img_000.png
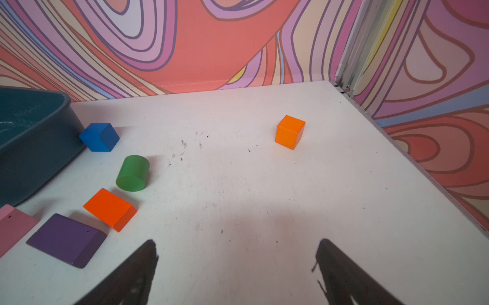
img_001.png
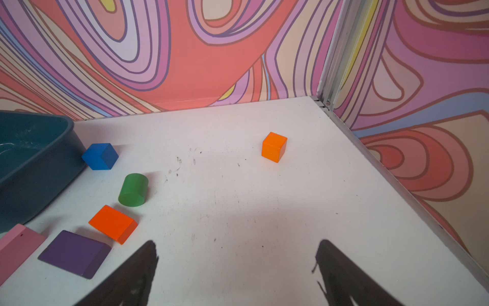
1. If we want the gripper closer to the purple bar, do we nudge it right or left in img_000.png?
left
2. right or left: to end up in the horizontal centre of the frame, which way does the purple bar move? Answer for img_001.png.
right
